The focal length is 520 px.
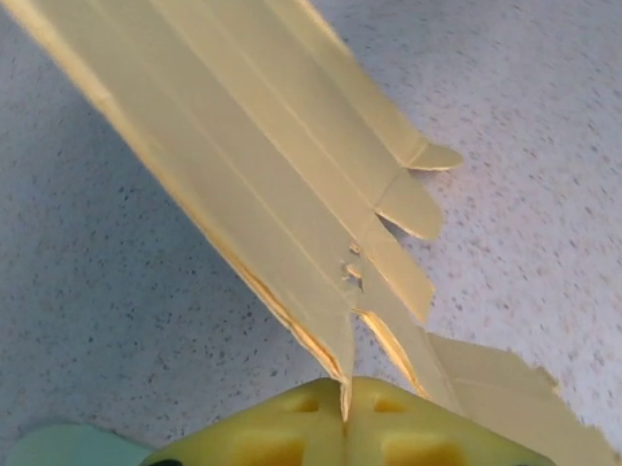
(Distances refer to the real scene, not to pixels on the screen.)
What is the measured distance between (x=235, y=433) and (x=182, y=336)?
27.6 cm

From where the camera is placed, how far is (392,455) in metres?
0.070

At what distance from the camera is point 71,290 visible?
1.195 feet

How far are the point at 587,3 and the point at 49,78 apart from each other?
447 millimetres

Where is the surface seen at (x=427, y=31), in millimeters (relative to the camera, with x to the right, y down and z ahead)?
(92, -159, 403)

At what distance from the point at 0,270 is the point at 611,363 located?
402 mm

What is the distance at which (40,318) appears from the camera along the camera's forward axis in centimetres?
35.9

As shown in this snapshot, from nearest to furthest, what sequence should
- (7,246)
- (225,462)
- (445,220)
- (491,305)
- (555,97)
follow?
(225,462)
(491,305)
(445,220)
(555,97)
(7,246)

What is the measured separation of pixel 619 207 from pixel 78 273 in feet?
1.183

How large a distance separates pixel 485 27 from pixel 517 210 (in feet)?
0.523

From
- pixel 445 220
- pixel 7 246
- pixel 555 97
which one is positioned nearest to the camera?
pixel 445 220

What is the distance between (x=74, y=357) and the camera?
1.127 feet

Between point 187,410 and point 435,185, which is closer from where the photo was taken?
point 187,410

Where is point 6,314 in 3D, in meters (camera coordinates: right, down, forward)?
(-0.206, 0.055, 0.366)

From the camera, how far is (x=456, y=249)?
327mm

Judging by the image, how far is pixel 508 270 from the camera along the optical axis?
0.315m

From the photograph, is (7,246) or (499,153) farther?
(7,246)

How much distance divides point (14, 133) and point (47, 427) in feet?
0.789

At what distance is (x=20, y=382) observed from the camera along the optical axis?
343mm

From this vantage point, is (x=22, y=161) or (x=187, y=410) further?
(x=22, y=161)

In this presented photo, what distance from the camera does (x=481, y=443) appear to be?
6.7 cm

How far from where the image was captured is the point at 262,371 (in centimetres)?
31.8

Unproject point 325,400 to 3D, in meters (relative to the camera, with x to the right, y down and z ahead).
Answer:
(0.002, 0.026, 0.082)
